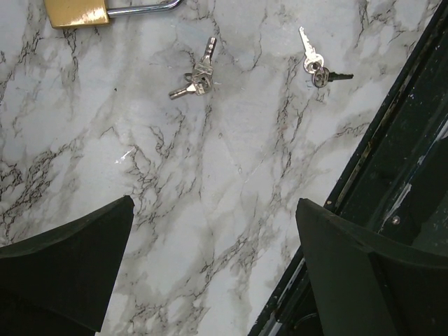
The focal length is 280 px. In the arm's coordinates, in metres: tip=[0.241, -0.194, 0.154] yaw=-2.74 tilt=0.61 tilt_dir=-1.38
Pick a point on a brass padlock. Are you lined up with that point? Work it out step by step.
Brass padlock: at (77, 12)
Where the gripper would land if lowered vertically: (199, 152)
Error right in the picture ≈ -0.095 m
Error up in the picture ≈ 0.121 m
Picture right, in the arm's axes = (cos(yaw), sin(yaw)) = (cos(-2.74), sin(-2.74)) = (-0.920, -0.391)
Picture up, in the arm's axes = (-sin(yaw), cos(yaw)) = (0.391, -0.920)
Move = error right × picture right + error up × picture up = -0.095 × (-0.920, -0.391) + 0.121 × (0.391, -0.920) = (0.135, -0.074) m
Target = tip + move = (0.241, -0.194) + (0.135, -0.074) = (0.376, -0.268) m
Length of the move = √(0.135² + (-0.074)²) = 0.154 m
Lined up (within 0.02 m)? 0.154 ≥ 0.02, so no
